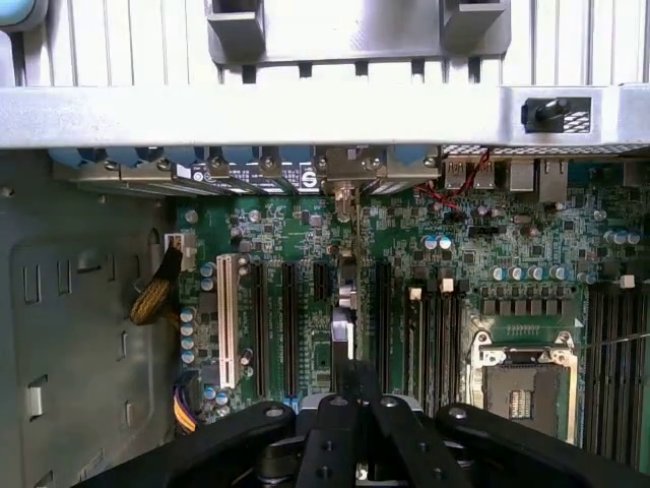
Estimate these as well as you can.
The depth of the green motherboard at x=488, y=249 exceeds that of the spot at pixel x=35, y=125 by 6 inches.
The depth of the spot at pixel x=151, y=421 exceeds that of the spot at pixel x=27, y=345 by 4 inches.
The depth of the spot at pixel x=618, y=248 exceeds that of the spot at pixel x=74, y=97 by 6 inches.
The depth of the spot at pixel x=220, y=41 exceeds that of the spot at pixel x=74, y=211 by 4 inches.
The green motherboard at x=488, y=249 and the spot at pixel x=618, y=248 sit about 3 inches from each other.
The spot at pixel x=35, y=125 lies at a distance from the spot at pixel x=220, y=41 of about 7 inches.
